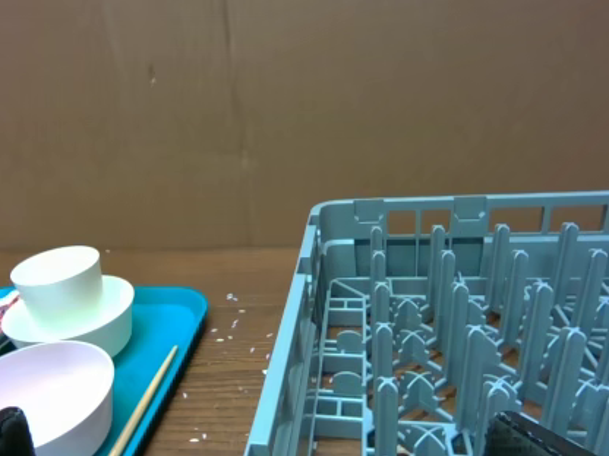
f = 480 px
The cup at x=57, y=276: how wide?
6.9 centimeters

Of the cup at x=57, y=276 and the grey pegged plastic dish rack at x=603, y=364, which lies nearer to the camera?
the grey pegged plastic dish rack

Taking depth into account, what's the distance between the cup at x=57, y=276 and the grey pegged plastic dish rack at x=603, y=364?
42.4 centimeters

